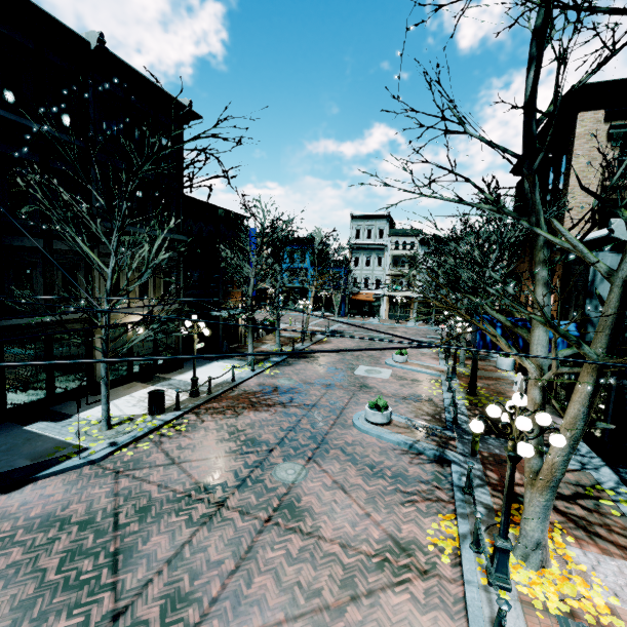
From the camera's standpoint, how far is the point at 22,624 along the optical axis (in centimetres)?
522

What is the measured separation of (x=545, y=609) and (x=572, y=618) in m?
0.39

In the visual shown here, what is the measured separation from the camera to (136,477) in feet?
29.6

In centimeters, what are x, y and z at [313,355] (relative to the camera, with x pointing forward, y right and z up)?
(2374, -4, -307)

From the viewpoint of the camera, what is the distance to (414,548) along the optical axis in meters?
7.13

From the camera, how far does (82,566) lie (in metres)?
6.27

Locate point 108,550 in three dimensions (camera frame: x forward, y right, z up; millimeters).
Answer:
(6668, -4210, -4857)

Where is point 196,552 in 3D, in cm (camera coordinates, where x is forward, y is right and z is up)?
(673, -242, -493)

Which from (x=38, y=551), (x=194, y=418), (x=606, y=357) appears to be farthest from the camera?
(x=194, y=418)

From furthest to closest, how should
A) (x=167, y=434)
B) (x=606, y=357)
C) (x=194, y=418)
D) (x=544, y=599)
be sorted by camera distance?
(x=194, y=418) > (x=167, y=434) > (x=544, y=599) > (x=606, y=357)

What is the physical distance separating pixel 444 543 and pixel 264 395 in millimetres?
9848

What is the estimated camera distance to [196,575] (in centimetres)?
624

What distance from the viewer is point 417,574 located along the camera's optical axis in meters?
6.51

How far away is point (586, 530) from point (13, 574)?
12115 millimetres

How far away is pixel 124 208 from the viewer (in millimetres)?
10190

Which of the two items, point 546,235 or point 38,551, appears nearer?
point 546,235

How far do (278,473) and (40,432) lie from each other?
8.27 meters

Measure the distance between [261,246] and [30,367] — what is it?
11412mm

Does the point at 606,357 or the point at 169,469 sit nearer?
the point at 606,357

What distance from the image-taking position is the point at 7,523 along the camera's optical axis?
720 centimetres

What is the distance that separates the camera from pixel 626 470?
10369 millimetres

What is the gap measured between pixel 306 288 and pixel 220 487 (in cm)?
4071

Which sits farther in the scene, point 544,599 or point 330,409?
point 330,409
